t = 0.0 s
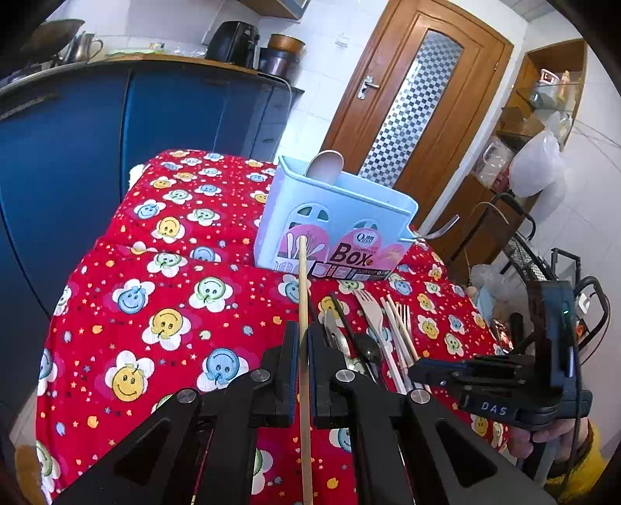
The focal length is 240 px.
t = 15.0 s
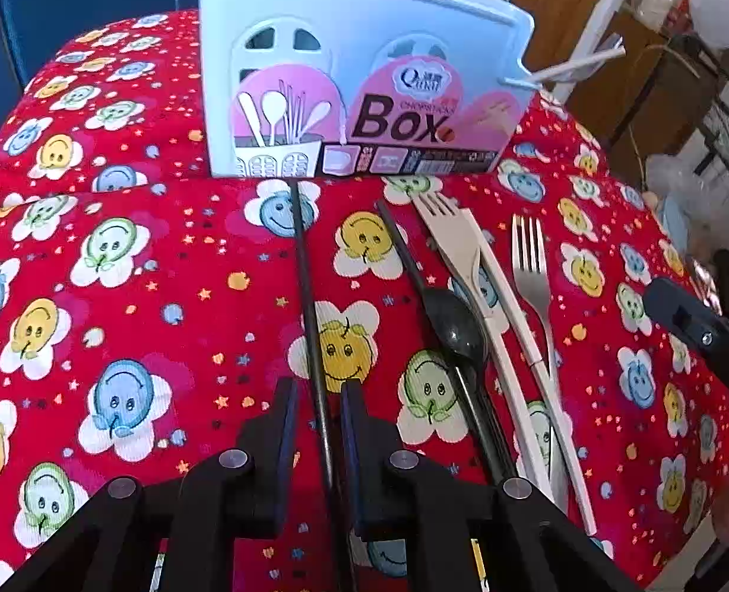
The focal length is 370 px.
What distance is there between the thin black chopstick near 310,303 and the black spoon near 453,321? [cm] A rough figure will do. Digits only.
6

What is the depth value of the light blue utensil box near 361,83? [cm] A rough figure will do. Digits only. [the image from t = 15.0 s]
15

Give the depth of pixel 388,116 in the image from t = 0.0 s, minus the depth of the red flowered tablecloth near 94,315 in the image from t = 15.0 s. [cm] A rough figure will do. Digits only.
112

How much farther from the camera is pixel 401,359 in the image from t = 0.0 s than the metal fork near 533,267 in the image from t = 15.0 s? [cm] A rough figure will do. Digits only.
3

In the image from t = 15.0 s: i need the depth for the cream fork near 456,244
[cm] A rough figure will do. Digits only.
17

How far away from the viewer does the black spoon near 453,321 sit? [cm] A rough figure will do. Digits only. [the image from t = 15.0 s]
15

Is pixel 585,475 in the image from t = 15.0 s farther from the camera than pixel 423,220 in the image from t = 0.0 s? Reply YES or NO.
NO

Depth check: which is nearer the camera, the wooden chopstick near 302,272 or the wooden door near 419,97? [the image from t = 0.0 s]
wooden chopstick

